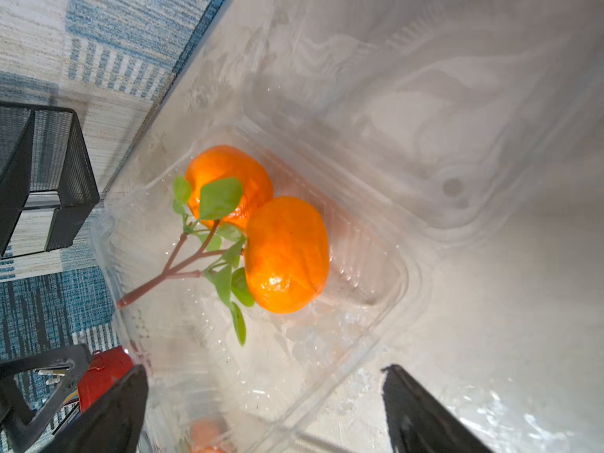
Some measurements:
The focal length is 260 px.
Suppose the photo is turned upside down. Does the lid at (x=431, y=100) end up nearer the top than the orange at (x=287, y=258)? -> no
Looking at the front of a transparency of this image, is the orange at (x=287, y=258) on the left or right of the lid at (x=431, y=100)? -> left
Sweeping a vertical line from the image's left edge toward its right, would it reach the lid at (x=431, y=100) before the orange at (x=287, y=258)? -> no
